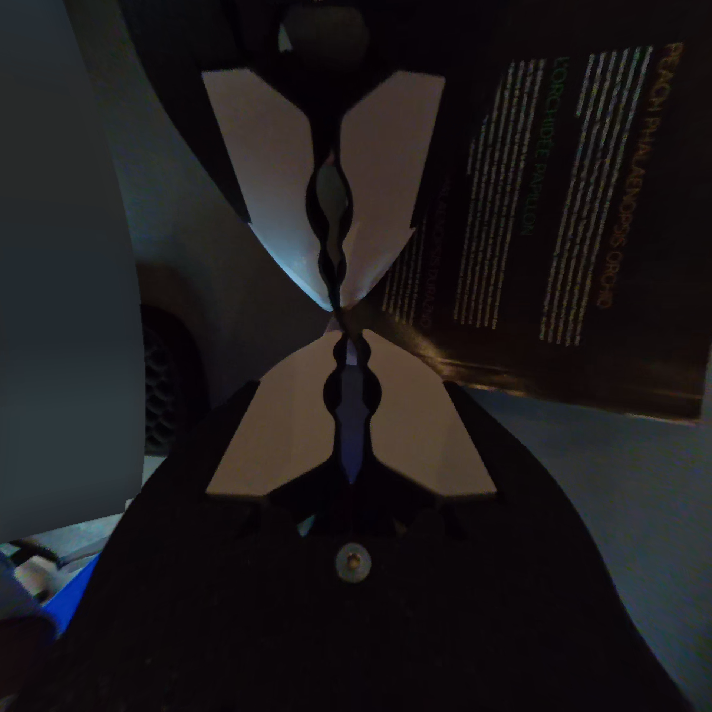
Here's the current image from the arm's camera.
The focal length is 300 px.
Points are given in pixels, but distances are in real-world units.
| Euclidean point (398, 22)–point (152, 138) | 7.8 inches |
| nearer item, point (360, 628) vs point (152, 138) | point (360, 628) |
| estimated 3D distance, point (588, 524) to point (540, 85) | 8.9 inches |
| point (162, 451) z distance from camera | 9.4 inches |
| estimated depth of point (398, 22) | 2.7 inches |
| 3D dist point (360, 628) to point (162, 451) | 9.9 inches |
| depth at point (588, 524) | 6.8 inches |
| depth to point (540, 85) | 5.1 inches |
